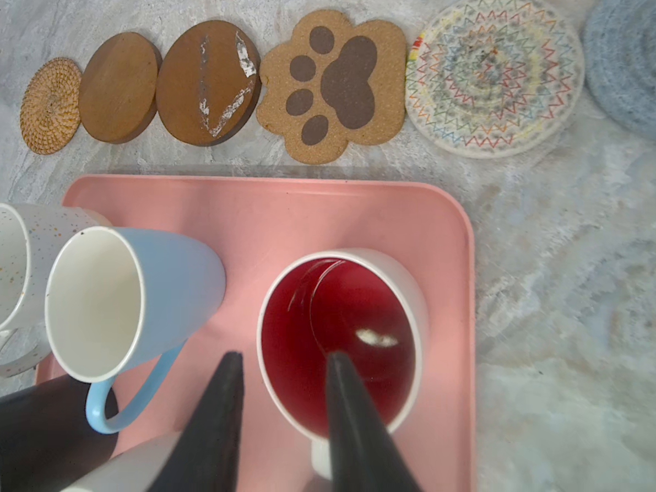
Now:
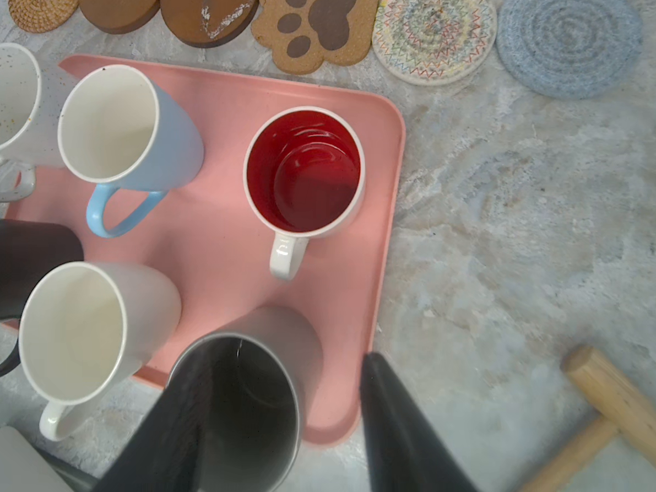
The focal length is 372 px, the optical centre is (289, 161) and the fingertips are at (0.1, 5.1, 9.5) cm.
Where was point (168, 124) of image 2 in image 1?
[169, 269]
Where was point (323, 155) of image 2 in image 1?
[364, 281]
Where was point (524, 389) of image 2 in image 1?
out of view
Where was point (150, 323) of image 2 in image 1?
out of view
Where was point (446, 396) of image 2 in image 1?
out of view
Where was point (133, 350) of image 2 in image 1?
out of view
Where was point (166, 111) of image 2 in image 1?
[162, 254]
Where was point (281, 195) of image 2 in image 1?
[319, 338]
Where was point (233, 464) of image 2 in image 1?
out of view
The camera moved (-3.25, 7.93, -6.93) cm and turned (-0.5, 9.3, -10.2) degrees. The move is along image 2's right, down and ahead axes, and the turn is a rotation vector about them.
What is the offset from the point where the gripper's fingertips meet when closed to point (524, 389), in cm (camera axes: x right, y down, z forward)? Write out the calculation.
Same point in image 1: out of view, so can't triangulate
Depth by eye ~ 27.2 cm
Right of the camera ~ 17.3 cm
Down from the camera ~ 15.6 cm
From the fingertips = (right, down, depth) - fingertips = (17.3, 15.6, 27.2) - (0.1, 5.1, 9.5) = (17.2, 10.5, 17.7) cm
Between the fingers? no
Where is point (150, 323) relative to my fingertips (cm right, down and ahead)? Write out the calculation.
Same point in image 1: out of view, so can't triangulate
Depth by eye ~ 27.0 cm
Right of the camera ~ -10.1 cm
Down from the camera ~ 10.9 cm
From the fingertips = (right, down, depth) - fingertips = (-10.1, 10.9, 27.0) - (0.1, 5.1, 9.5) = (-10.2, 5.8, 17.5) cm
Between the fingers? no
